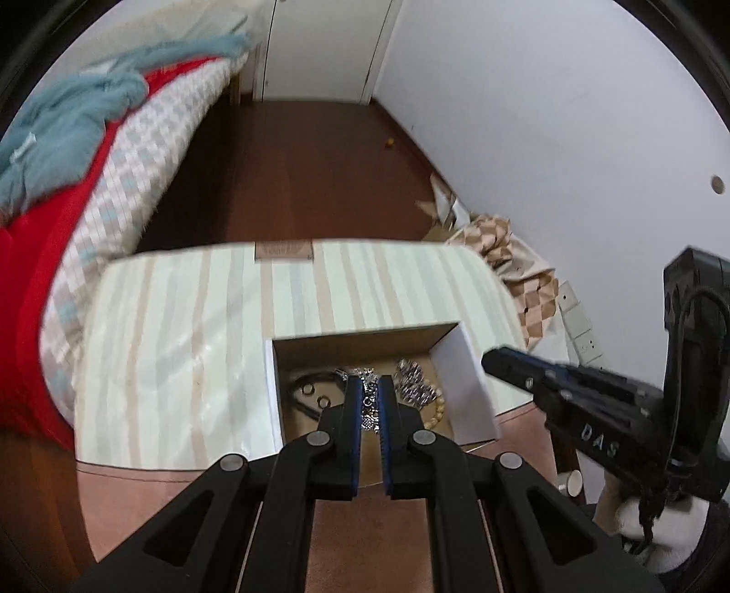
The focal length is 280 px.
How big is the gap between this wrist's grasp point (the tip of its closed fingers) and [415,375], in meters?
0.16

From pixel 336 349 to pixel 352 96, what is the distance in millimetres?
2256

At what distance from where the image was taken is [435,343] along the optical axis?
0.29 metres

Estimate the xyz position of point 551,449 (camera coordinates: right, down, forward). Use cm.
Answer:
(24.6, 18.7, 28.1)

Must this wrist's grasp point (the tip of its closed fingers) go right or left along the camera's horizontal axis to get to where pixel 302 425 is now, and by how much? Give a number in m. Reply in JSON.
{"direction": "left", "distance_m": 0.059}

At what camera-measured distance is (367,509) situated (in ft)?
0.69

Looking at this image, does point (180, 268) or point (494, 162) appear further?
point (494, 162)

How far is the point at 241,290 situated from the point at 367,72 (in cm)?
217.1

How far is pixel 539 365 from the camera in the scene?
5.47 inches

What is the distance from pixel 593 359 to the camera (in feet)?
2.06

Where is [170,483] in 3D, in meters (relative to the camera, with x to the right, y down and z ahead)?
(-0.179, 0.157, 0.170)

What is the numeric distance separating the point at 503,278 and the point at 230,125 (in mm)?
1654

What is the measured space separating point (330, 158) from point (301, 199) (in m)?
0.38

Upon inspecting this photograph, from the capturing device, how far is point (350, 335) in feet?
0.73

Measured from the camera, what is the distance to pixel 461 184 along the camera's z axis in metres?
1.13

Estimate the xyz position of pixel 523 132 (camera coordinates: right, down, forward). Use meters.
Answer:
(0.551, -0.629, 0.729)

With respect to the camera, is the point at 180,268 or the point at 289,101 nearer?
the point at 180,268

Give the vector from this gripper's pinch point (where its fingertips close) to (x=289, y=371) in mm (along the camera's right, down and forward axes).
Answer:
(-74, 22, 121)

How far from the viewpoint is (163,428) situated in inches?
7.63

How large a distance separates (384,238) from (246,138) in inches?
38.90

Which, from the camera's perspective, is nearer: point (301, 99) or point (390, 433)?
point (390, 433)

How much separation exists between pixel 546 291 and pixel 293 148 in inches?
50.80

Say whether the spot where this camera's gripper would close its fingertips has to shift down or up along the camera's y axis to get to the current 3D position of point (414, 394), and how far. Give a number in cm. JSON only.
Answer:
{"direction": "down", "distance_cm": 5.1}

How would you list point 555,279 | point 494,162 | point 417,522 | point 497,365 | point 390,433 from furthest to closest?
1. point 494,162
2. point 555,279
3. point 417,522
4. point 497,365
5. point 390,433

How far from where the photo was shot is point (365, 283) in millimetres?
334

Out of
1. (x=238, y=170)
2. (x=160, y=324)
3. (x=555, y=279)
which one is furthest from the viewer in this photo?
(x=238, y=170)

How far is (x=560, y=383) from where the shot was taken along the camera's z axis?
0.12m
